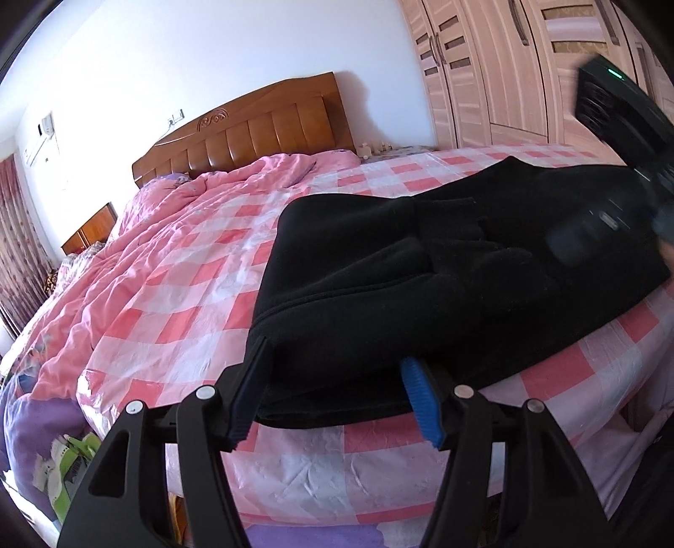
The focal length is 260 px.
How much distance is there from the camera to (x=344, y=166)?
3.757 feet

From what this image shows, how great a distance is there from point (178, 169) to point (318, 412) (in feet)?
6.90

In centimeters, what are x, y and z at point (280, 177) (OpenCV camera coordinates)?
(-24.3, -43.8, 106.7)

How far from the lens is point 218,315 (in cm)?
25.1

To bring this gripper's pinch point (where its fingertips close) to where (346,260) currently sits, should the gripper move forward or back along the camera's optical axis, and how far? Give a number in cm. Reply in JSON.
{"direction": "forward", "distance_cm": 3.4}

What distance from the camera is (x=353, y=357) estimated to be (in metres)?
0.11

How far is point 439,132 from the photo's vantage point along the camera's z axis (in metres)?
1.50

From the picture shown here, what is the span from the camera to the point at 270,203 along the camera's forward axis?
1.770ft

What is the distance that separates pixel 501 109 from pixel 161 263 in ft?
4.20

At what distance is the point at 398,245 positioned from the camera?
6.10 inches

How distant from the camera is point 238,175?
1308mm

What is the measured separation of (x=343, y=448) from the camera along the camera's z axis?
0.405ft

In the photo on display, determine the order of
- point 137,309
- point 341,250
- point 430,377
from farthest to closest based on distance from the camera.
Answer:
point 137,309, point 341,250, point 430,377

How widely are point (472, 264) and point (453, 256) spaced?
1.2 centimetres

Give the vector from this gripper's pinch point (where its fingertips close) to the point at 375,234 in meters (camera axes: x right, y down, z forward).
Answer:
(0.028, -0.064, 0.045)

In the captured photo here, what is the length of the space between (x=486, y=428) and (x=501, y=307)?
75mm

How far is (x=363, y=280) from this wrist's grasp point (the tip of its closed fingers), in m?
0.04

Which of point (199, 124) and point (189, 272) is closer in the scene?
point (189, 272)

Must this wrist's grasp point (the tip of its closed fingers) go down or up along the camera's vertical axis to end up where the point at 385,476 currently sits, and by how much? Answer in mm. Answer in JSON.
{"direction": "down", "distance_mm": 71}

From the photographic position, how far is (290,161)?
125.9 centimetres

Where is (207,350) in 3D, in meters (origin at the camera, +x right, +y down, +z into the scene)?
(-0.119, 0.068, 0.212)

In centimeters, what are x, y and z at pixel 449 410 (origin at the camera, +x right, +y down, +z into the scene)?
(3.7, 4.3, 7.0)

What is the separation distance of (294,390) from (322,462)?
0.05 meters

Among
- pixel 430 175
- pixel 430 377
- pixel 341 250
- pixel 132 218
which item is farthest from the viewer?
pixel 132 218

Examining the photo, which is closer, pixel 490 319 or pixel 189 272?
pixel 490 319

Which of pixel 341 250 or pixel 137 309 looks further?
pixel 137 309

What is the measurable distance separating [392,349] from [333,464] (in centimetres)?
7.9
